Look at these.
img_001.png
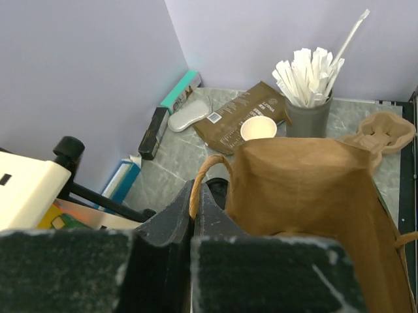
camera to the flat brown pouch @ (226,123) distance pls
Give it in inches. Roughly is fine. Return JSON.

{"result_in": 30}

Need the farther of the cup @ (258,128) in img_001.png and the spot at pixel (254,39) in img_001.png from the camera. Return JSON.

{"result": "spot at pixel (254,39) in img_001.png"}

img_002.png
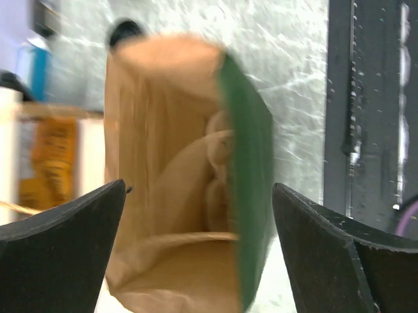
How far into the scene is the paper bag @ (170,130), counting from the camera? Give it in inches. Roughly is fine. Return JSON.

{"result_in": 13}

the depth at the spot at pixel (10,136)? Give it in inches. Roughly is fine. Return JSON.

{"result_in": 14}

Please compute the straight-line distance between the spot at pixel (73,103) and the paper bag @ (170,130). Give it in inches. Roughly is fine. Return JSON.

{"result_in": 17}

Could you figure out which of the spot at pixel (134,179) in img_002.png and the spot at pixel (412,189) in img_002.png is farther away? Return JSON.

{"result": "spot at pixel (412,189) in img_002.png"}

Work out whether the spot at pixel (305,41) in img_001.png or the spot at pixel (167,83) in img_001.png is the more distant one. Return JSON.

{"result": "spot at pixel (167,83) in img_001.png"}

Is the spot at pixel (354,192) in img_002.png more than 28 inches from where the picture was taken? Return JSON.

{"result": false}

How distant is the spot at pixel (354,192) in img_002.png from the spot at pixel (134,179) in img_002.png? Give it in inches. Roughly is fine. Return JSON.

{"result_in": 13}

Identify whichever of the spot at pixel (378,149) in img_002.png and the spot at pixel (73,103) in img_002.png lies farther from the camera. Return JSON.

{"result": "spot at pixel (73,103) in img_002.png"}

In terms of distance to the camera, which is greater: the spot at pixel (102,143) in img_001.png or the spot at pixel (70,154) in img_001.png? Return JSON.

{"result": "spot at pixel (102,143) in img_001.png"}

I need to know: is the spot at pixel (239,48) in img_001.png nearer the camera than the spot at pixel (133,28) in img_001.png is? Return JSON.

{"result": false}

